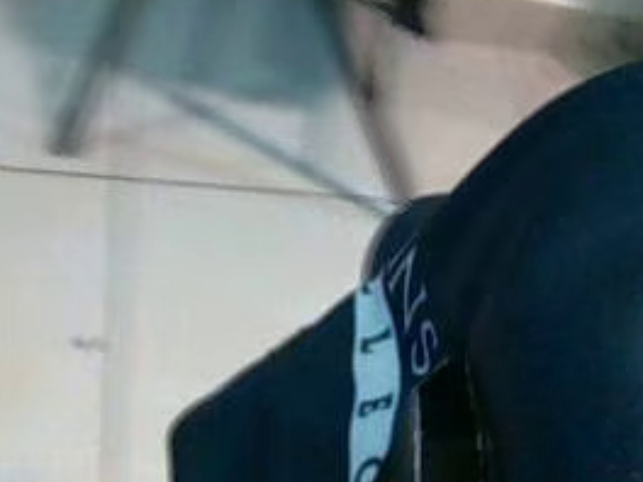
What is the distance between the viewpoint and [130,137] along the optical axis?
43.49 inches

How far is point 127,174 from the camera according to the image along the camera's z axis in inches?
42.21

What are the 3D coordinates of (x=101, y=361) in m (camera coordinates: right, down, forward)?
(-0.200, 0.111, 0.938)

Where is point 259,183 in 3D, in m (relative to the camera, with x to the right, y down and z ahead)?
(-0.066, -0.063, 1.108)

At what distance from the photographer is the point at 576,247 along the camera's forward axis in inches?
3.81

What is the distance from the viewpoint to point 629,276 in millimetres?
89

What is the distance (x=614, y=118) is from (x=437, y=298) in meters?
0.031

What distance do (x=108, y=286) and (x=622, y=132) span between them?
0.910m

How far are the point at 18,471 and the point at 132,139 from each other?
15.31 inches

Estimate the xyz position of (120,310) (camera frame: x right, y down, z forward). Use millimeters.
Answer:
(-189, 67, 973)

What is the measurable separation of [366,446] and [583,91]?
0.191 ft

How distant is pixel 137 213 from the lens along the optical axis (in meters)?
1.045

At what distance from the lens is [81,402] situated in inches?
35.91

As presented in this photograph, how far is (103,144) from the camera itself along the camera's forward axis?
108.7cm

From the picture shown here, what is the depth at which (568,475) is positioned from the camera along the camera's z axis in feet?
0.260

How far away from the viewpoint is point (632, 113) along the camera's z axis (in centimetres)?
11.3
